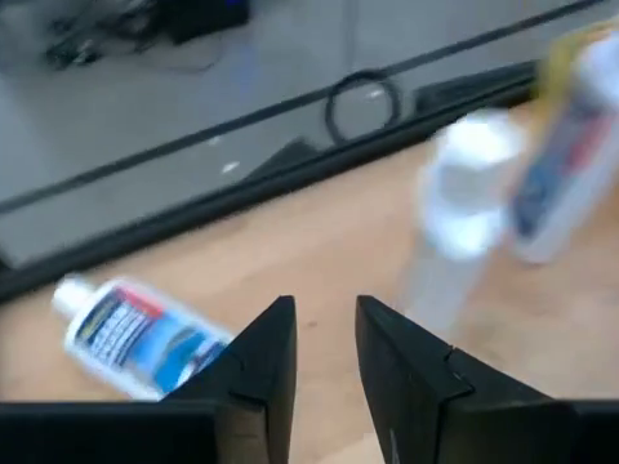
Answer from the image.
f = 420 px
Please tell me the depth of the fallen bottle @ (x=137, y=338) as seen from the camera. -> Close to 10.7 inches.
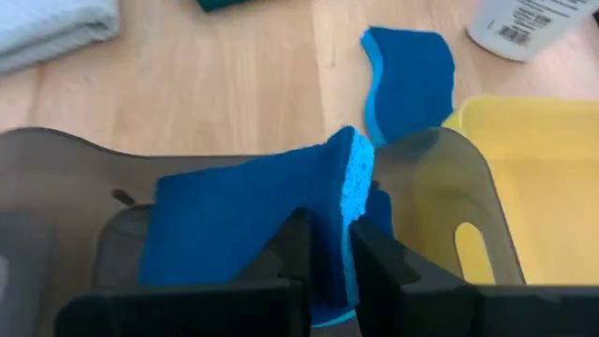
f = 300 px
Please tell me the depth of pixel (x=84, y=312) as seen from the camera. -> Close to 1.4 inches.
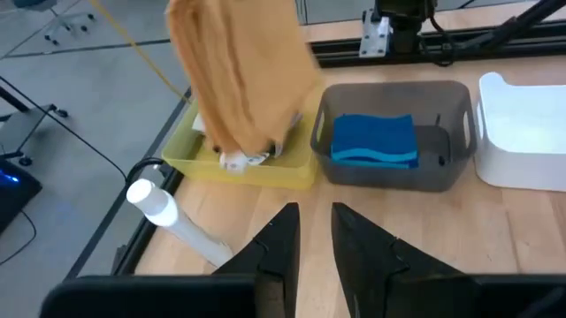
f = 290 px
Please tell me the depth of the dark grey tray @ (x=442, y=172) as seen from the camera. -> Close to 13.5 inches.
